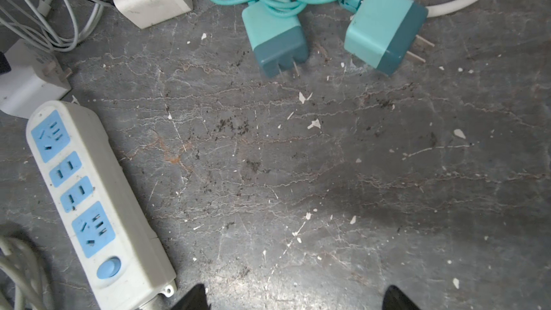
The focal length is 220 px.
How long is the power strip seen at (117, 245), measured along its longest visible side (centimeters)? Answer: Looks like 18.8 centimeters.
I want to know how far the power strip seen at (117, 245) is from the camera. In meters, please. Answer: Around 0.177 meters.
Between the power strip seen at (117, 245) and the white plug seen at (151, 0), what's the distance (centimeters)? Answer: Around 19.6 centimeters, point to point.
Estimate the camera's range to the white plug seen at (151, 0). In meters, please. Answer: About 0.187 meters from the camera.
